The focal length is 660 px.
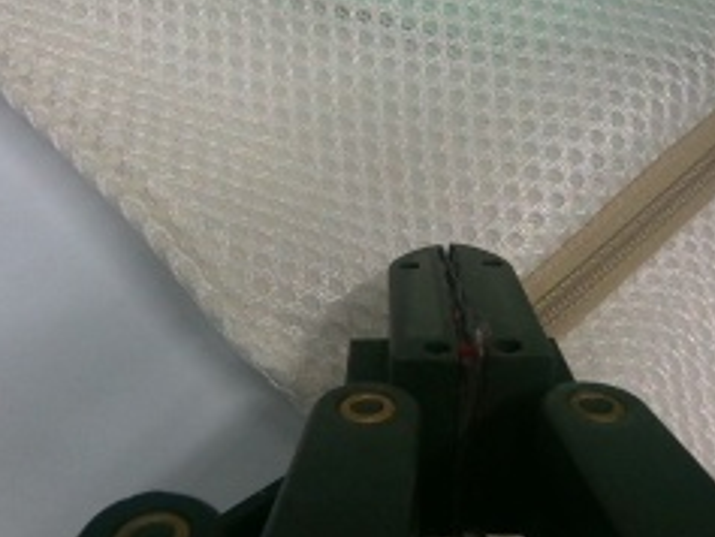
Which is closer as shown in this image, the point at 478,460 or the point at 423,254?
the point at 478,460

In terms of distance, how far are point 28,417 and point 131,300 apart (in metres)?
0.025

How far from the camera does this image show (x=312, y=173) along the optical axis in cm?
12.8

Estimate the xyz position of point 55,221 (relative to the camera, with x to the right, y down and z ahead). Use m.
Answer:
(-0.055, -0.008, 0.121)

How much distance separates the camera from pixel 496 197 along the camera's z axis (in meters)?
0.120

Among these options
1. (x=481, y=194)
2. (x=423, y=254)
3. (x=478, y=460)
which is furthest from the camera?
(x=481, y=194)

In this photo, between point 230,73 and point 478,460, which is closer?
point 478,460

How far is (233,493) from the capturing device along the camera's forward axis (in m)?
0.105

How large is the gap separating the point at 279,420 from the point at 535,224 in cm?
5.5

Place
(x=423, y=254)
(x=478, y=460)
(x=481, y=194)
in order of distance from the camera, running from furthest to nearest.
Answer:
(x=481, y=194), (x=423, y=254), (x=478, y=460)

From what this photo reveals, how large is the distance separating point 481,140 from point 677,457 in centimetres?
8.4

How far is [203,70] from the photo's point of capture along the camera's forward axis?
0.133 metres

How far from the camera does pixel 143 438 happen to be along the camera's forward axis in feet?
0.351

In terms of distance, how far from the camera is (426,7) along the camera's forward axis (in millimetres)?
137

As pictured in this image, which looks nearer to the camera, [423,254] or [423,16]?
[423,254]

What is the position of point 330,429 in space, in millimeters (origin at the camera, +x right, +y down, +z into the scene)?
(-3, 16, 66)

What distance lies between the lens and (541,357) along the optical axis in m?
0.074

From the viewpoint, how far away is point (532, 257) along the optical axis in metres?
0.111

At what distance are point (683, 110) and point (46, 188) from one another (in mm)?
129

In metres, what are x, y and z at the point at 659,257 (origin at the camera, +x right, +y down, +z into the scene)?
(0.057, -0.002, 0.122)

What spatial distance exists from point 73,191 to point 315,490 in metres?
0.089

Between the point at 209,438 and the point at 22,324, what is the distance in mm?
38

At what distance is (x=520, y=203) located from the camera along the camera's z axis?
4.53 inches
